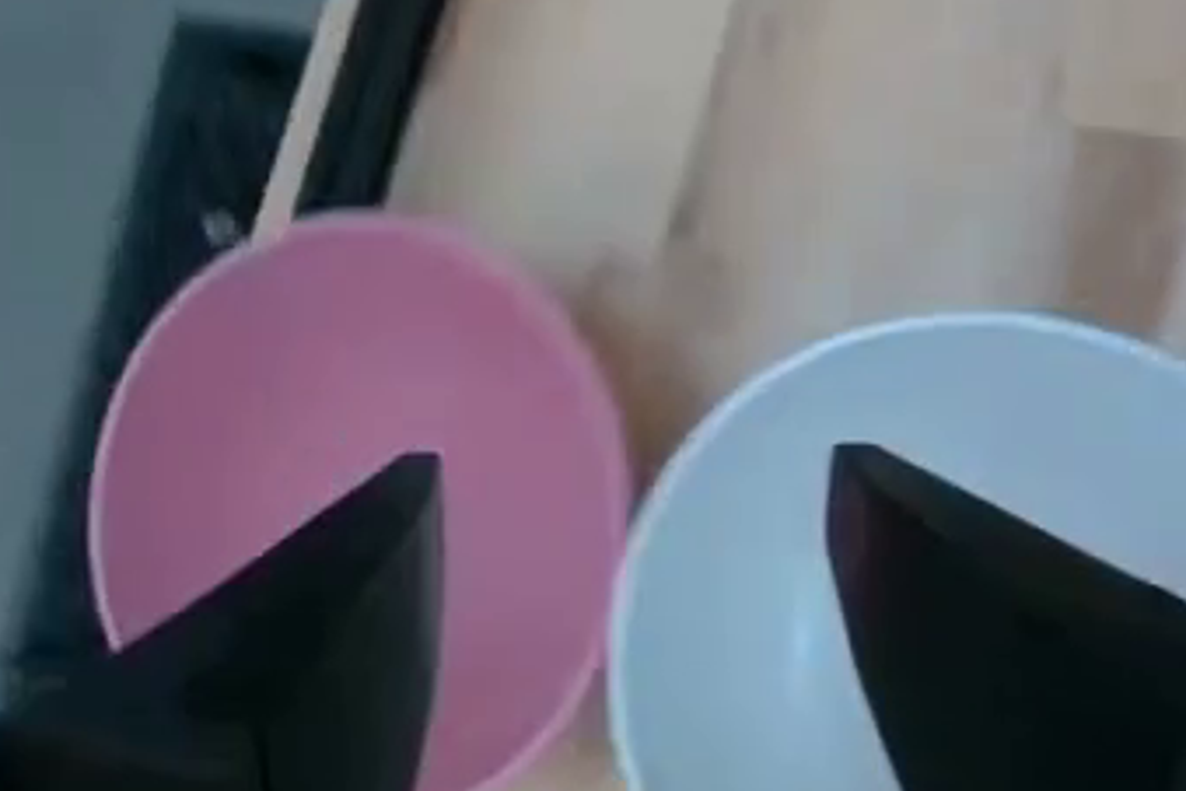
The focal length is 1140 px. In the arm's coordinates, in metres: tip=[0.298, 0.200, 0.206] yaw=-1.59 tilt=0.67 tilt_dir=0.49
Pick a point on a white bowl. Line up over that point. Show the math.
White bowl: at (1054, 414)
Where the gripper would land: (858, 539)
Error right in the picture ≈ 0.049 m
Error up in the picture ≈ 0.026 m
Picture right, in the arm's axes = (cos(yaw), sin(yaw)) = (cos(-1.59), sin(-1.59)) = (-0.019, -1.000)
Picture up, in the arm's axes = (-sin(yaw), cos(yaw)) = (1.000, -0.019)
Move = error right × picture right + error up × picture up = 0.049 × (-0.019, -1.000) + 0.026 × (1.000, -0.019) = (0.025, -0.049) m
New position = tip + move = (0.298, 0.200) + (0.025, -0.049) = (0.323, 0.151) m
Distance to move = √(0.025² + (-0.049)²) = 0.055 m
Lined up before the move (within 0.02 m)? 0.055 ≥ 0.02, so no
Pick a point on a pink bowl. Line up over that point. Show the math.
Pink bowl: at (355, 344)
Where the gripper would land: (858, 539)
Error right in the picture ≈ -0.133 m
Error up in the picture ≈ 0.056 m
Picture right, in the arm's axes = (cos(yaw), sin(yaw)) = (cos(-1.59), sin(-1.59)) = (-0.019, -1.000)
Picture up, in the arm's axes = (-sin(yaw), cos(yaw)) = (1.000, -0.019)
Move = error right × picture right + error up × picture up = -0.133 × (-0.019, -1.000) + 0.056 × (1.000, -0.019) = (0.059, 0.132) m
New position = tip + move = (0.298, 0.200) + (0.059, 0.132) = (0.357, 0.332) m
Distance to move = √(0.059² + 0.132²) = 0.145 m
Lined up before the move (within 0.02 m)? 0.145 ≥ 0.02, so no
